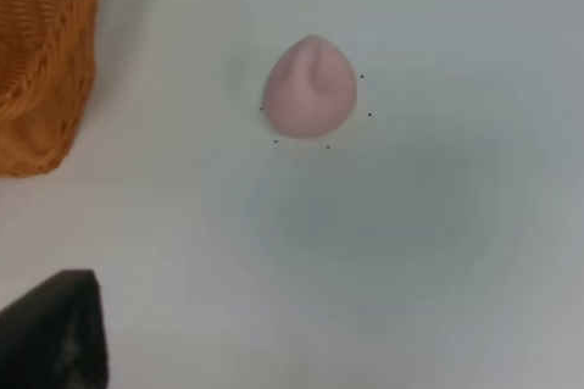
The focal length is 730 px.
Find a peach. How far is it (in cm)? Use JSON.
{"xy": [311, 87], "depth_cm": 47.4}
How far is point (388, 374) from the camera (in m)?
0.379
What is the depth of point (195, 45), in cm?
56.1
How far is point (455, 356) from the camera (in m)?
0.383
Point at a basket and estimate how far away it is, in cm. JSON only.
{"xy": [22, 44], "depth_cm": 55.3}
